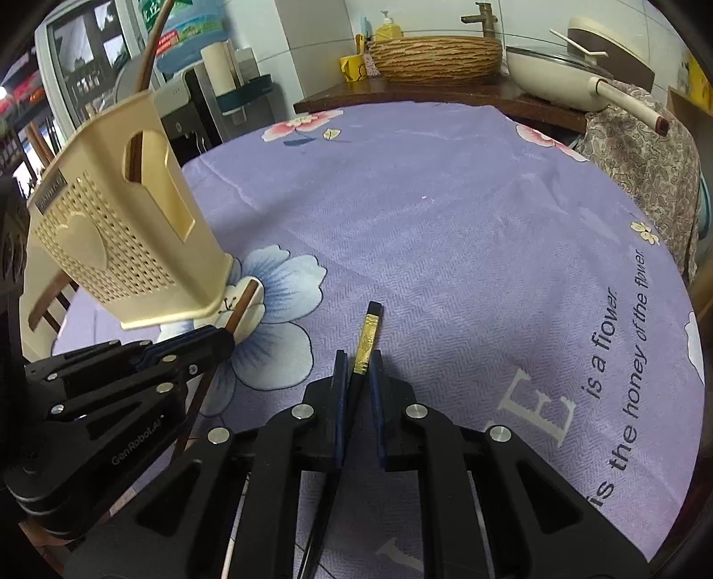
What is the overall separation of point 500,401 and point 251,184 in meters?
0.333

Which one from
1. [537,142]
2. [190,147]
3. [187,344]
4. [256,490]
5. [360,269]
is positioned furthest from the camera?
[190,147]

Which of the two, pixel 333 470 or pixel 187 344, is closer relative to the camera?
pixel 333 470

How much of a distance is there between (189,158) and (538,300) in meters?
1.105

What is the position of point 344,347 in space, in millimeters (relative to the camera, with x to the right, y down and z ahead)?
(-6, 31, 142)

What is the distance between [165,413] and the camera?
7.4 centimetres

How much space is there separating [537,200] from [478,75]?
1.888ft

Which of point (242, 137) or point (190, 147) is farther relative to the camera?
point (190, 147)

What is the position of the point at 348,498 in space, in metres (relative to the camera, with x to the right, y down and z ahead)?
(-0.003, 0.088, 0.090)

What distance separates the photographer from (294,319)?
0.162 m

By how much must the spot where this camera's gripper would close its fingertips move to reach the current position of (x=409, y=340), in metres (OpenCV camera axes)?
(0.026, -0.010, 0.005)

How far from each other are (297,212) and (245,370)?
149 millimetres

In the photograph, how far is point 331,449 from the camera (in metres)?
0.065

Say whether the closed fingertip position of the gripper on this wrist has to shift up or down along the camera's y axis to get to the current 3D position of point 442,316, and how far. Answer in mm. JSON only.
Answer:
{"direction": "up", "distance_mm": 22}

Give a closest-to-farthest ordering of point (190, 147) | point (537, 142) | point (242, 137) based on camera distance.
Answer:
point (537, 142) → point (242, 137) → point (190, 147)

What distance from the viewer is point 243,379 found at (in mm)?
142

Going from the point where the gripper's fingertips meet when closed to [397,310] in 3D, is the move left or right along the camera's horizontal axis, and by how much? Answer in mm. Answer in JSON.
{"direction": "right", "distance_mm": 21}

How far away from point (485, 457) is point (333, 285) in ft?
0.433

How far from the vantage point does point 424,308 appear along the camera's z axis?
145 millimetres

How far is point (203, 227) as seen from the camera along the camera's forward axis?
178 mm

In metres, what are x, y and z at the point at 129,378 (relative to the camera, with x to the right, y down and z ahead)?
(-0.089, 0.036, 0.076)

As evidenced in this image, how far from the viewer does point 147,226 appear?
0.121 metres

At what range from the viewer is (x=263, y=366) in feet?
0.478

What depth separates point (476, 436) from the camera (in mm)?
69

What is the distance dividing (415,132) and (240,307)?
11.71 inches

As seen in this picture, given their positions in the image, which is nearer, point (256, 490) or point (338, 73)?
point (256, 490)

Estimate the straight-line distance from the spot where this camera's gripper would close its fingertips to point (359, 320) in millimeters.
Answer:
28
